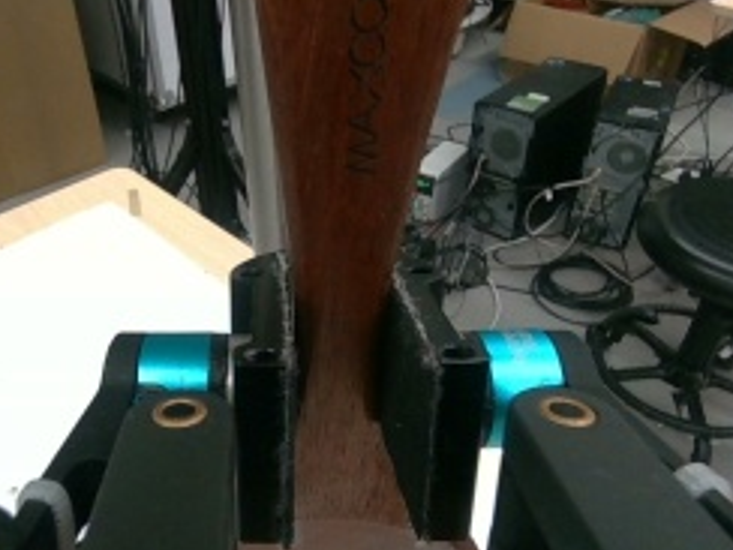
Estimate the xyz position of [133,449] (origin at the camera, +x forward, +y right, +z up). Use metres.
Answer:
(0.058, -0.022, -0.016)

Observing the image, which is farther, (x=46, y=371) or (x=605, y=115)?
(x=605, y=115)

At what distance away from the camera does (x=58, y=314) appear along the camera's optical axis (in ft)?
1.85

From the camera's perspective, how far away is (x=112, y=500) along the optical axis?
0.170 ft

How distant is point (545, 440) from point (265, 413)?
30 mm

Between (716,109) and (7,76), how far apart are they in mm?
2386

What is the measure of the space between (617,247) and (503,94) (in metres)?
0.50

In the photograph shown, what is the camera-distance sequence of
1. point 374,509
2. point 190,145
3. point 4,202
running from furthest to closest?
point 4,202 > point 190,145 > point 374,509

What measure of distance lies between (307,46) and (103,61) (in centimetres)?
244.5

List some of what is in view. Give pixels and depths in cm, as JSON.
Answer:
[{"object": "wooden handle", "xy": [364, 73], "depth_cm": 7.0}]

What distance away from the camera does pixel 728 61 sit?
2.68 metres

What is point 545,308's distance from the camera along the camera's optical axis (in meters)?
1.63

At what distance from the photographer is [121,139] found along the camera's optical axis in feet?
7.23

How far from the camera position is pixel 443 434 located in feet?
0.26

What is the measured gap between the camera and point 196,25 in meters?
1.41

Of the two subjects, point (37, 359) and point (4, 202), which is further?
point (4, 202)

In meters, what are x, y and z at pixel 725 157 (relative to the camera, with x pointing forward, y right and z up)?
(2.214, 1.093, 0.361)

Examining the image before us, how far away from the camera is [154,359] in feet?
0.27
